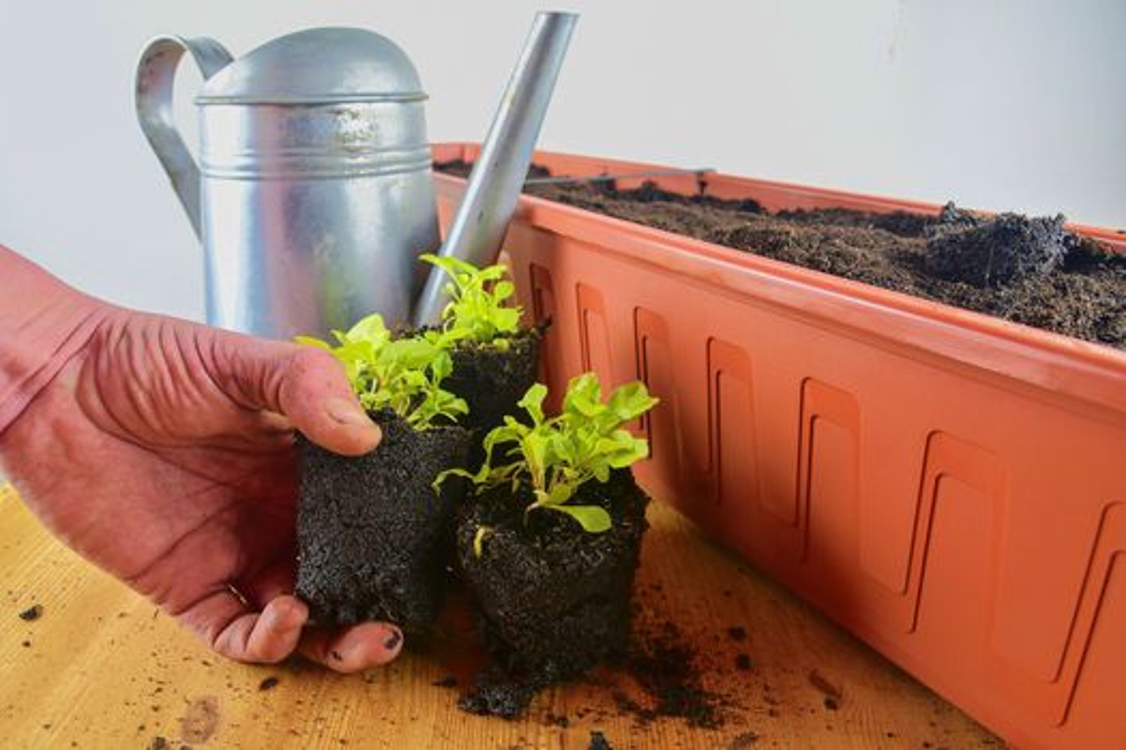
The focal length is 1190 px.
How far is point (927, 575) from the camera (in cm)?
45.6
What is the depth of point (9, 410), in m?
0.518
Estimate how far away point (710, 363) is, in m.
0.535
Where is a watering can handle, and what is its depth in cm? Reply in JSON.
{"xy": [161, 108], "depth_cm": 67.8}
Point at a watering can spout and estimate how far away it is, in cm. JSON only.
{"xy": [502, 159], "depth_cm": 63.7}
